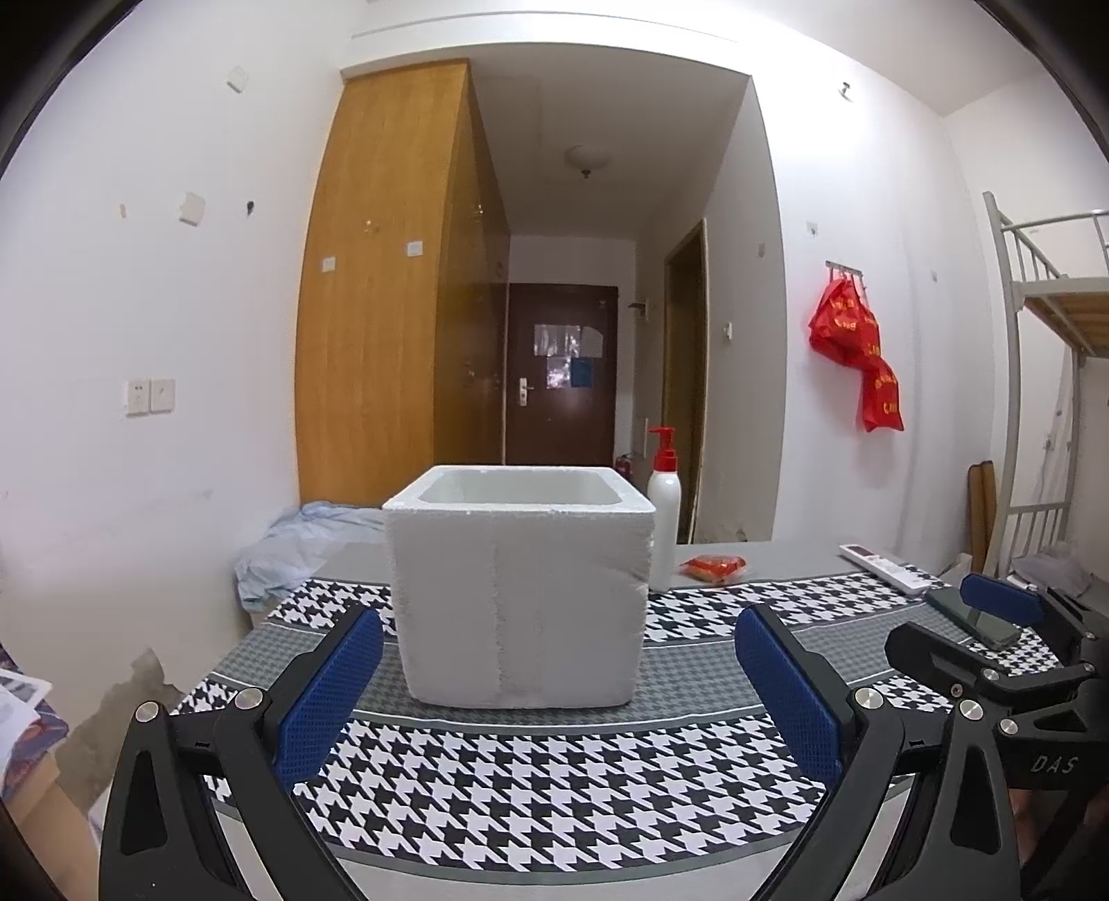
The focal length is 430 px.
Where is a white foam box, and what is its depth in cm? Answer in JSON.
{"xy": [519, 585], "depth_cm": 26.8}
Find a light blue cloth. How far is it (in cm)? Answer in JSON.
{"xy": [305, 547], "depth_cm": 118.3}
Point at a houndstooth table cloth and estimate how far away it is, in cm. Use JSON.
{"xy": [554, 776], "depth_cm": 22.7}
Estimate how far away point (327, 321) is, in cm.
136.3
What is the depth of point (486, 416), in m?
2.891
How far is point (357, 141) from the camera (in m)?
1.201
